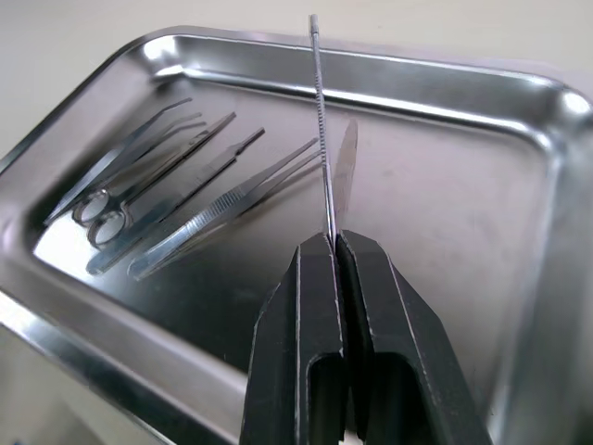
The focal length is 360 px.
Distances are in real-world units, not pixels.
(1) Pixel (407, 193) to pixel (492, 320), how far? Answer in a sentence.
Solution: The actual distance between pixel (407, 193) and pixel (492, 320) is close to 5.6 centimetres.
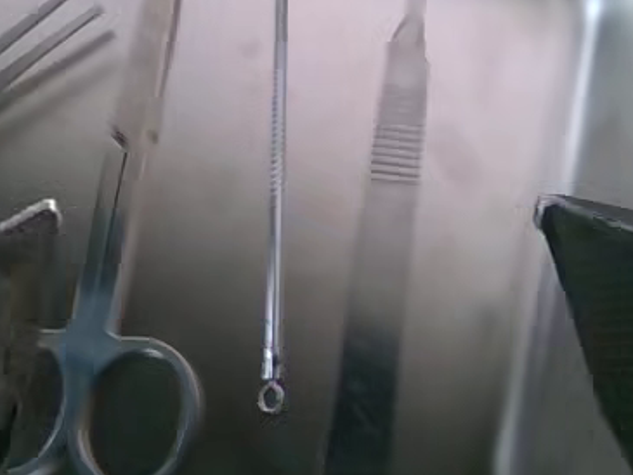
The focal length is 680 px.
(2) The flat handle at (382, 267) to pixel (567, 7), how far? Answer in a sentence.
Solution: The actual distance between the flat handle at (382, 267) and pixel (567, 7) is close to 6.7 centimetres.
